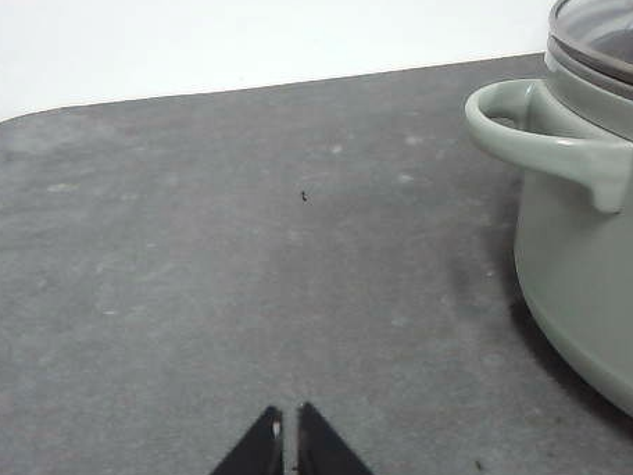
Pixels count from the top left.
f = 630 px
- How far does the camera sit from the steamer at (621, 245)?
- Close to 216 mm.
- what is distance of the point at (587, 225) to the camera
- 226 mm.
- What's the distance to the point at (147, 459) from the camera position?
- It's 266 mm away.
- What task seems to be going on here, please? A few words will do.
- Unclear, perhaps handling cookware
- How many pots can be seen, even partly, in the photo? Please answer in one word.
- One
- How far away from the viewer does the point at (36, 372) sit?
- 324 mm from the camera.
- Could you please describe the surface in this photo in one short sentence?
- It is a dark grey, slightly mottled surface with a few pale marks.
